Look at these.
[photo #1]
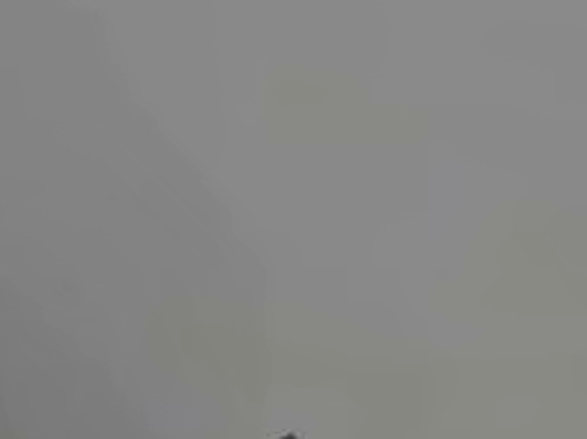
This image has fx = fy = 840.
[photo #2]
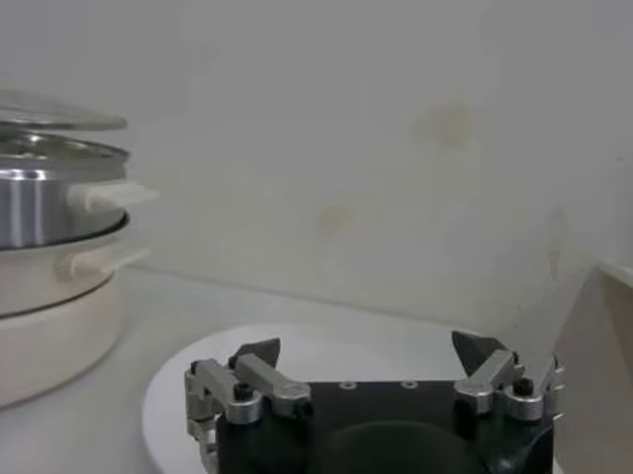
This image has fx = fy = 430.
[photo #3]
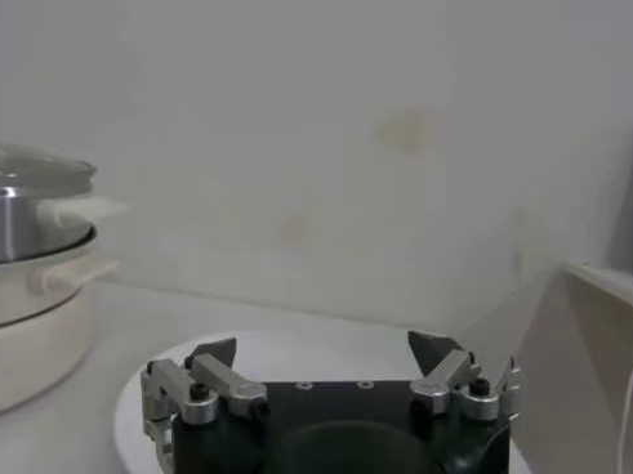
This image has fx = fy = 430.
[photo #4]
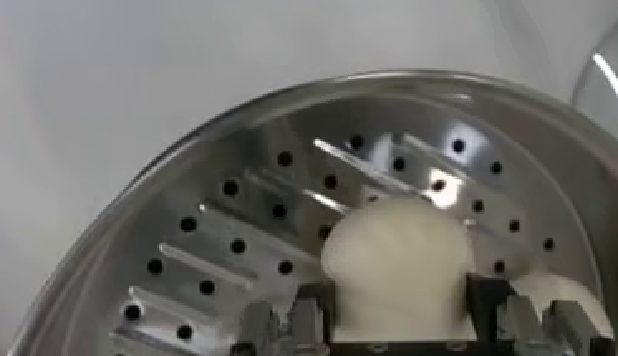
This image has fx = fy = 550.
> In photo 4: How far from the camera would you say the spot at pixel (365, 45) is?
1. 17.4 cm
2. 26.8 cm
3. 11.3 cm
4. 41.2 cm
4
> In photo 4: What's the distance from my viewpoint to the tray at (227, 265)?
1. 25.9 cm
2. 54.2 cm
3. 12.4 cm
1
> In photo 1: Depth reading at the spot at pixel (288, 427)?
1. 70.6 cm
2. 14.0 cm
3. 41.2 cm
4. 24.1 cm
1
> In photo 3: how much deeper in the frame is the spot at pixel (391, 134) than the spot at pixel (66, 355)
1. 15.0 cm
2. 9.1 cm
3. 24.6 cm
3
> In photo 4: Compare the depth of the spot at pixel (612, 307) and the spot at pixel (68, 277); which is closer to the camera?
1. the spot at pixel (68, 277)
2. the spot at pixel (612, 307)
1
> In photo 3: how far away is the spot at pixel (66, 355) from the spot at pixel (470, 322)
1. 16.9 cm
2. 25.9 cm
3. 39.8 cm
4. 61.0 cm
4
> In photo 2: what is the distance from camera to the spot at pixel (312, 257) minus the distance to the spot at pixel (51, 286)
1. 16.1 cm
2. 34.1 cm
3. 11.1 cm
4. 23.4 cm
2
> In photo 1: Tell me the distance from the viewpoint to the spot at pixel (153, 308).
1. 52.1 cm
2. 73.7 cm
2
